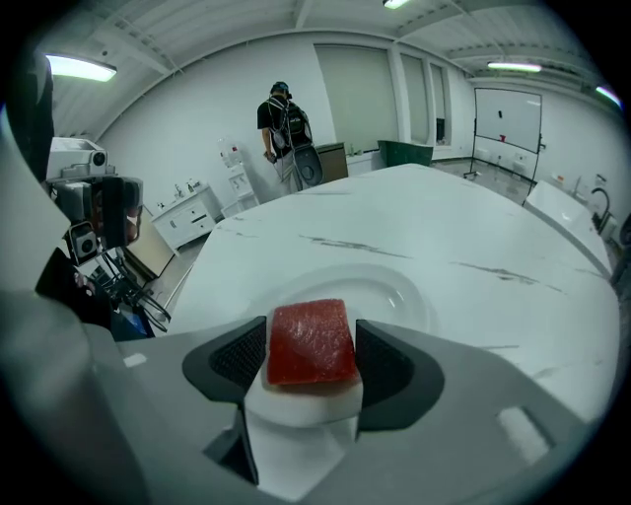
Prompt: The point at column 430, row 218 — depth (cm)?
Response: About 21.8 cm.

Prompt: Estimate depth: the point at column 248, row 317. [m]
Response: About 0.162 m.

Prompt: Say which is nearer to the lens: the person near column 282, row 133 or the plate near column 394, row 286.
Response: Going with the plate.

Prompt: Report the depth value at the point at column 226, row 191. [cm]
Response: The depth is 233.7 cm.

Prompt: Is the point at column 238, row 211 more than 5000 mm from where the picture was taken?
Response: no

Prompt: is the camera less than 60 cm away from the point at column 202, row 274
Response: yes

